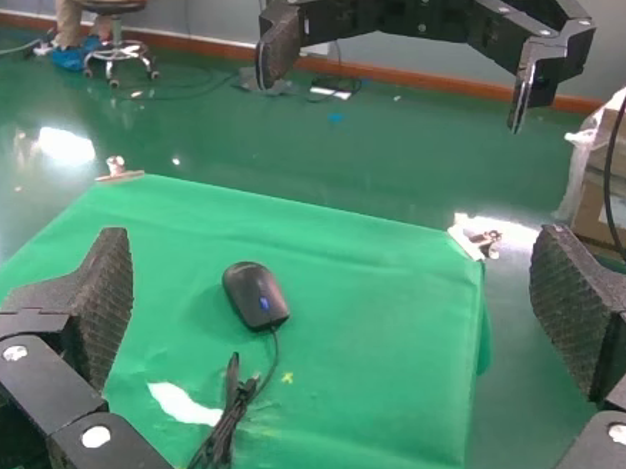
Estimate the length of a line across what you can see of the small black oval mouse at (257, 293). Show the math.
Physical size ~ 5.8 cm
Edge pixels: (233, 306), (277, 284)
Apparent size = sqrt((277 - 233)**2 + (306 - 284)**2) = 49 px
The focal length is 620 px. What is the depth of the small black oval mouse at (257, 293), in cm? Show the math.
Depth = focal length * physical size / apparent size = 620 * 5.8 / 49 = 73.4 cm
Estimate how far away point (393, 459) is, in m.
0.569
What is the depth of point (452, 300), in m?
0.750
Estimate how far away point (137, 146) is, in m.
2.533
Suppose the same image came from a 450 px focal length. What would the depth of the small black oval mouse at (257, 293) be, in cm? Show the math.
Depth = focal length * physical size / apparent size = 450 * 5.8 / 49 = 53.3 cm
